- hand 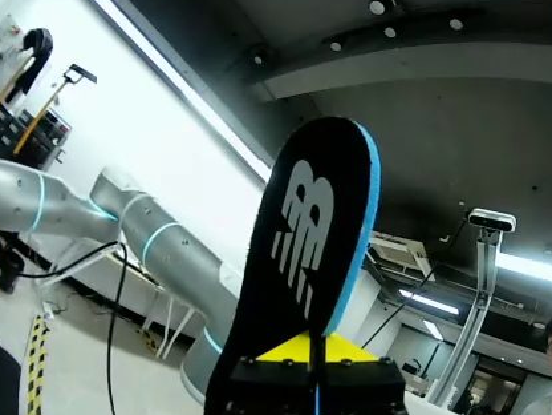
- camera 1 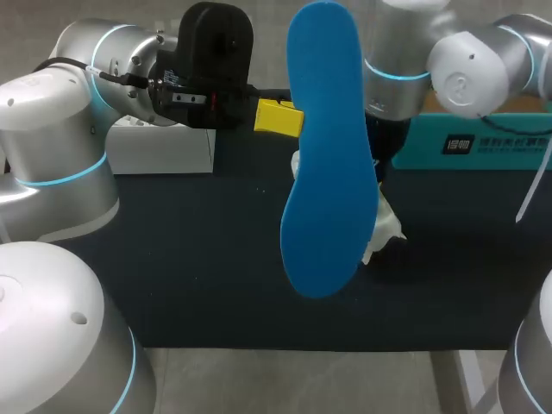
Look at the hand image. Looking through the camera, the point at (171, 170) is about 300 centimetres away.
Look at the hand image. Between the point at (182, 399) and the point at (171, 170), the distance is 236 centimetres.
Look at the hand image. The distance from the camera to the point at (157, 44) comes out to 238 centimetres.
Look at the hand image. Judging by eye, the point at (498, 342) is 392 centimetres from the camera.
